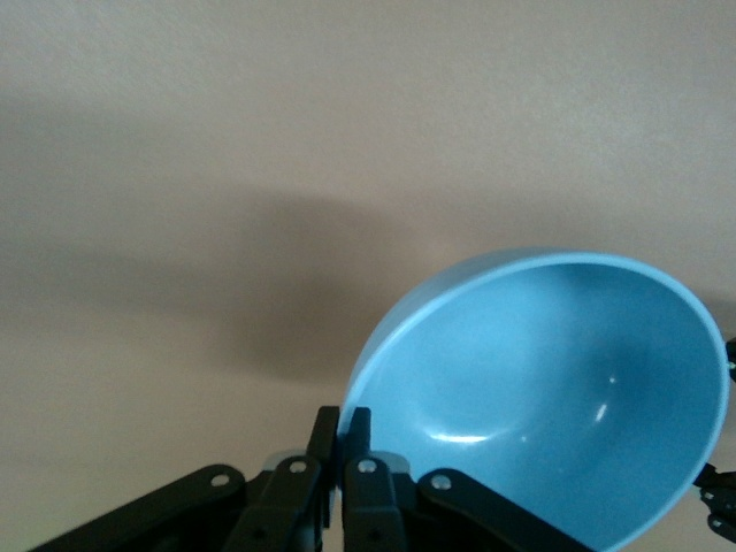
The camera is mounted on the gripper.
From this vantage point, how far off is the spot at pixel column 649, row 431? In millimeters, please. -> 181 millimeters
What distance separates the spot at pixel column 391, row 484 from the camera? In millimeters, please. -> 110 millimeters
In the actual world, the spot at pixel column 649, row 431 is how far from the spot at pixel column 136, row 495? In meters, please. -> 0.371 meters
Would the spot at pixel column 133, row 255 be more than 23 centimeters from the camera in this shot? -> yep
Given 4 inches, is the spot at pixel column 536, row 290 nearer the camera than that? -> nope
